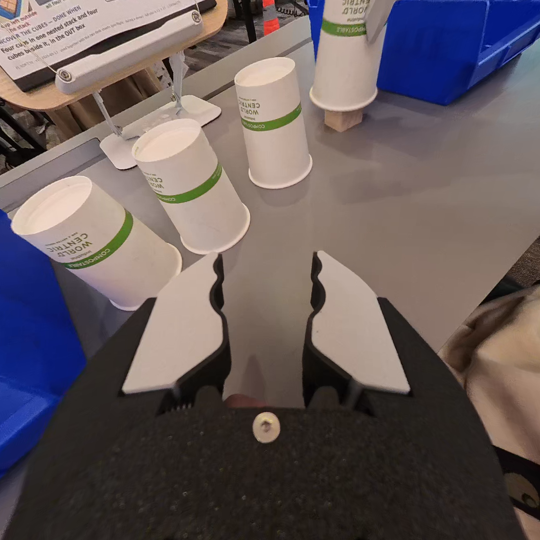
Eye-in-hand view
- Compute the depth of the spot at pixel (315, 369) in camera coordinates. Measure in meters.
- about 0.072 meters
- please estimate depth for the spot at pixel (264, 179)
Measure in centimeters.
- about 29.3 centimeters
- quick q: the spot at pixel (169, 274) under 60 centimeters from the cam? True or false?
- true
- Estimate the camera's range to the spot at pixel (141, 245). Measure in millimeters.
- about 209 millimeters
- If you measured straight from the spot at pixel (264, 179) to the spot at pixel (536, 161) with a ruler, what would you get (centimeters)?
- about 29.4 centimeters
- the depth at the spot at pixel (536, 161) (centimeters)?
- about 24.0 centimeters
